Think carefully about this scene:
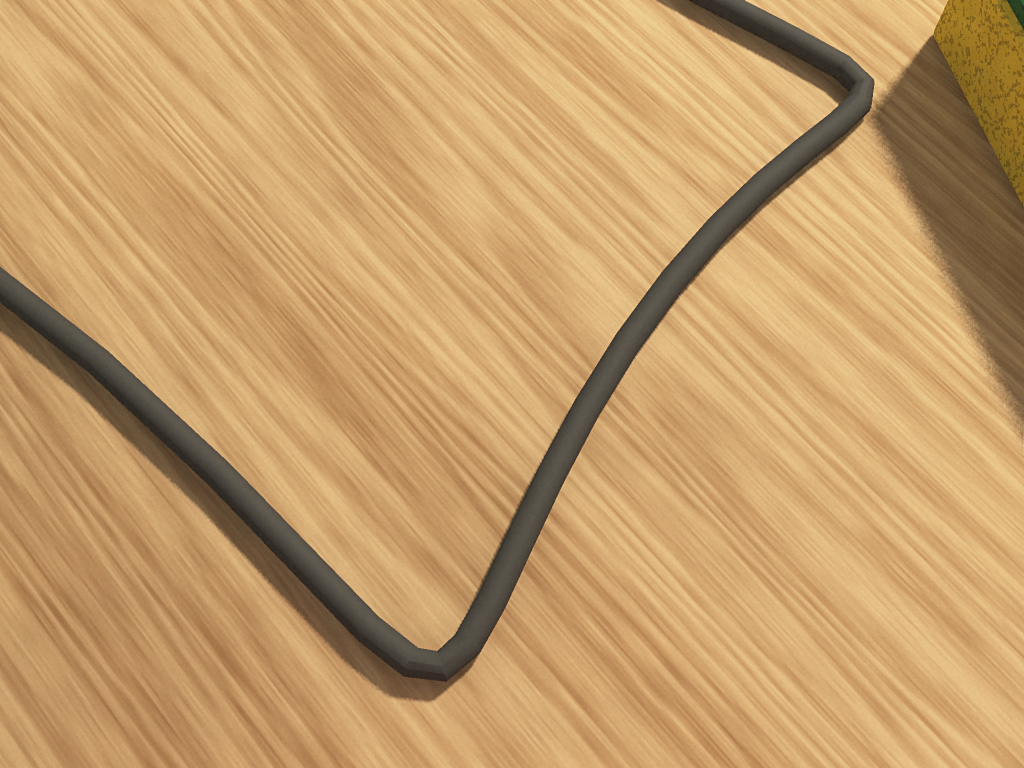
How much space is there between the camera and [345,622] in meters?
0.25

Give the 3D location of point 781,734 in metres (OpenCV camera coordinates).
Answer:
(0.052, 0.068, 0.251)

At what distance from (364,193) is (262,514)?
82 mm

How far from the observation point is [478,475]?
0.892 feet

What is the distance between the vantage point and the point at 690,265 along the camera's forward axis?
287 mm

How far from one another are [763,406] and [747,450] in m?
0.01

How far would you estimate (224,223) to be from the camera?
0.30 metres

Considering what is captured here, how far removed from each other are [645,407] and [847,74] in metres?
0.10

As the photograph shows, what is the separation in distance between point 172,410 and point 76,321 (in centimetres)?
3.4

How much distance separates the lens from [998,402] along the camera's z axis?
0.28m

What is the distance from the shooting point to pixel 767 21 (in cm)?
31.4

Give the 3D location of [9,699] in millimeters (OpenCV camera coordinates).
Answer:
(-98, 62, 252)

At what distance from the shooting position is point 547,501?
26.4cm

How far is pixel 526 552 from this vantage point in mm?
260

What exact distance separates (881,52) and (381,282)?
0.14 metres

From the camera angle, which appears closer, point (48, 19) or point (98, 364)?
point (98, 364)

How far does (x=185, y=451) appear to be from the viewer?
0.877 feet

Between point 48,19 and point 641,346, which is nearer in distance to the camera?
point 641,346

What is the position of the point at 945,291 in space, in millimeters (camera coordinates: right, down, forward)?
(98, -21, 291)

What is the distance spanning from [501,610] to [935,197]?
0.464 feet
